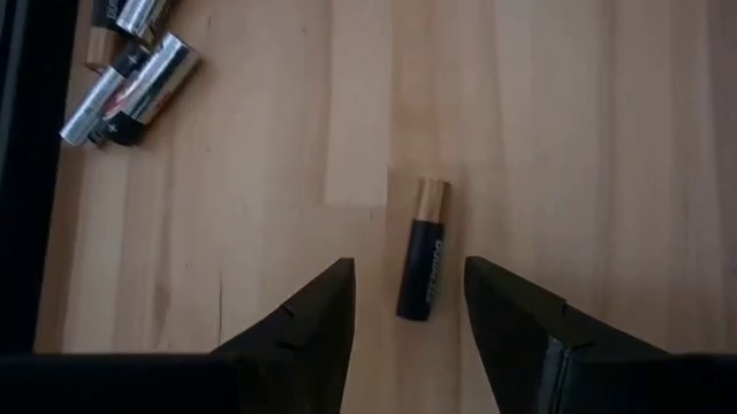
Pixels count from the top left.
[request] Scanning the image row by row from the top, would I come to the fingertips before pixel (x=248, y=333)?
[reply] Yes
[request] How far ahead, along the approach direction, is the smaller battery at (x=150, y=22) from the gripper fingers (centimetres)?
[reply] 7.3cm
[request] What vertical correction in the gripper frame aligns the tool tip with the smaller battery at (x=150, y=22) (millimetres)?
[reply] Up: 76mm
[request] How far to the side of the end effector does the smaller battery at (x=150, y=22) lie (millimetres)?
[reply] Left: 102mm
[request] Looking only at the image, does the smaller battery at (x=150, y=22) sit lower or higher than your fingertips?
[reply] Higher
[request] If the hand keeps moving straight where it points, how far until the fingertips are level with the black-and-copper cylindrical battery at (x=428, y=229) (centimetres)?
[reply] 0.7cm
